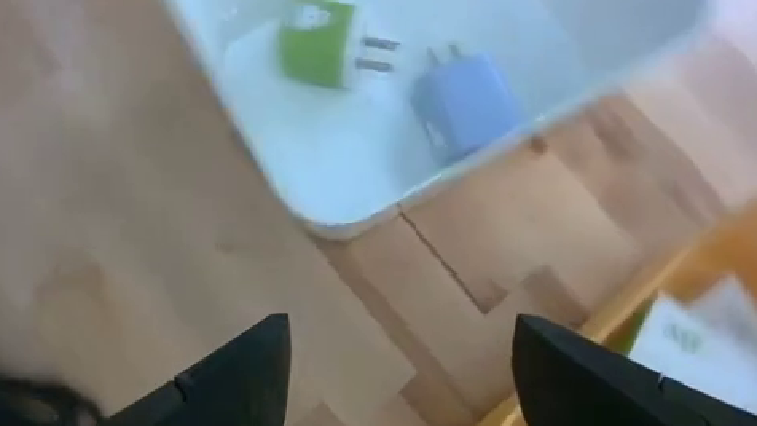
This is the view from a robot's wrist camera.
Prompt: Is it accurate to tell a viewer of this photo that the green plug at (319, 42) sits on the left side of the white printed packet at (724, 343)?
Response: yes

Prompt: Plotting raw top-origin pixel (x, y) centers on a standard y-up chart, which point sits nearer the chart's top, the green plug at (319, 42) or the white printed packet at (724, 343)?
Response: the white printed packet

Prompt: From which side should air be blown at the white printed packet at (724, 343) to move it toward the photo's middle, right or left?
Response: right

